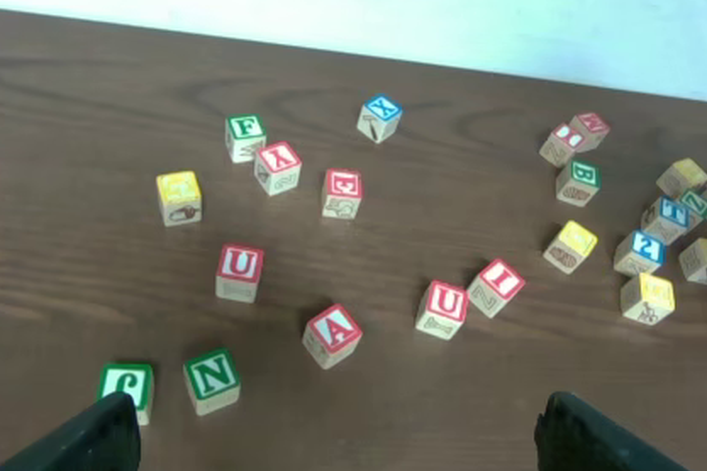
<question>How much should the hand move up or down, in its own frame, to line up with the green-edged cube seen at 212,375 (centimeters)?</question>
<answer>17.1cm down</answer>
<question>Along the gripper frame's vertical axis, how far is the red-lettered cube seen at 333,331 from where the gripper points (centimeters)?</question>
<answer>16.6cm down</answer>
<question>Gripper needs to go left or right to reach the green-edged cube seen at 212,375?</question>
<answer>left</answer>
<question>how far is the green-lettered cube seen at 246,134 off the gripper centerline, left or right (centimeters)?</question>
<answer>7.8cm left</answer>
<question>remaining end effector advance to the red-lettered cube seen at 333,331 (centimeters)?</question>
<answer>25.0cm</answer>
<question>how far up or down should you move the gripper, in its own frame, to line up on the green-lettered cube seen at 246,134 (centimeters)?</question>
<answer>6.8cm down</answer>
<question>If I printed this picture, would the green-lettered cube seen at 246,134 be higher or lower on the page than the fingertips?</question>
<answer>higher</answer>
